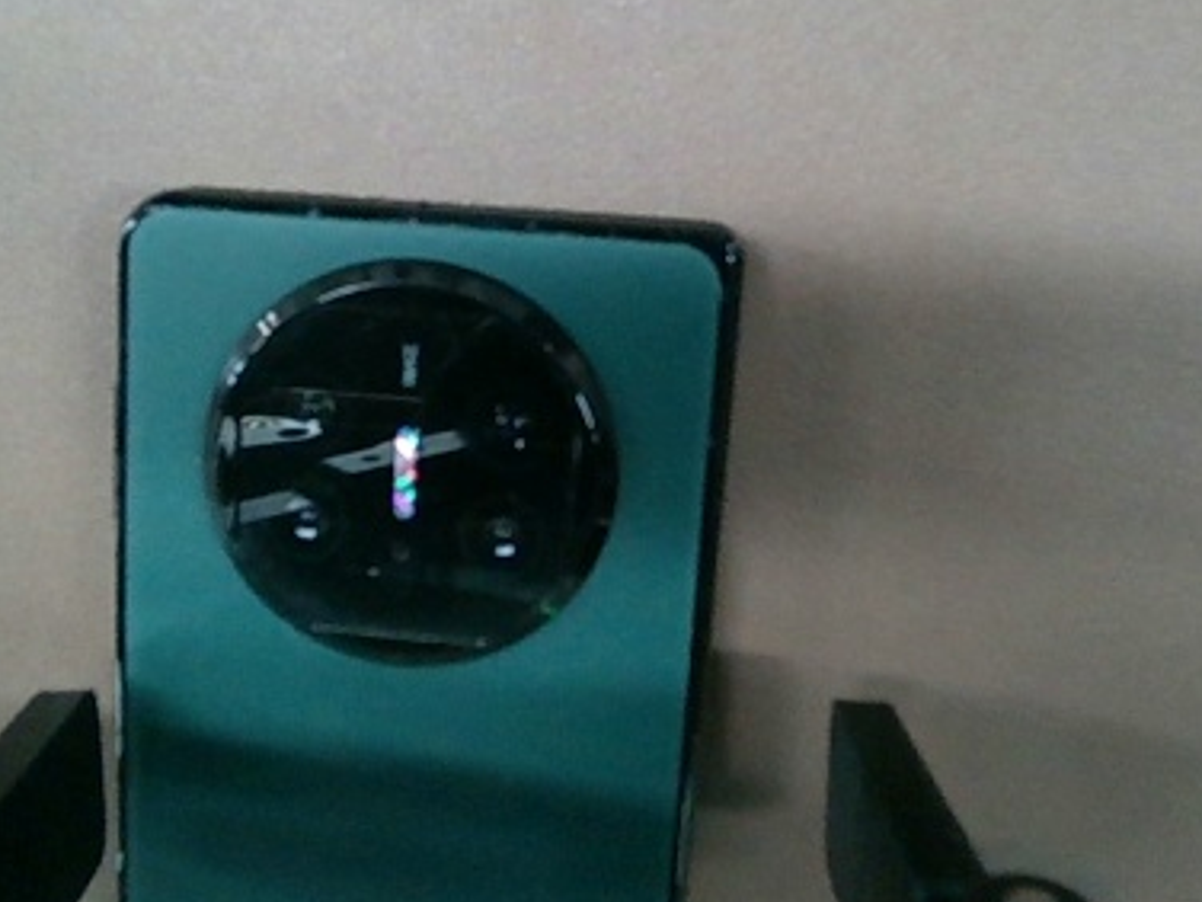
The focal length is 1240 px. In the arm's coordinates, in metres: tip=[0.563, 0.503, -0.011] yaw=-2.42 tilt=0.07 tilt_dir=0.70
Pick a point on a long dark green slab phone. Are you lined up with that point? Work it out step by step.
Long dark green slab phone: pixel (417, 433)
Spot straight below the gripper: (476, 730)
Error right in the picture ≈ -0.002 m
Error up in the picture ≈ 0.046 m
Picture right, in the arm's axes = (cos(yaw), sin(yaw)) = (cos(-2.42), sin(-2.42)) = (-0.751, -0.661)
Picture up, in the arm's axes = (-sin(yaw), cos(yaw)) = (0.661, -0.751)
Move = error right × picture right + error up × picture up = -0.002 × (-0.751, -0.661) + 0.046 × (0.661, -0.751) = (0.032, -0.033) m
Target = tip + move = (0.563, 0.503) + (0.032, -0.033) = (0.595, 0.470) m
Distance to move = √(0.032² + (-0.033)²) = 0.046 m
Lined up (within 0.02 m)? 0.046 ≥ 0.02, so no
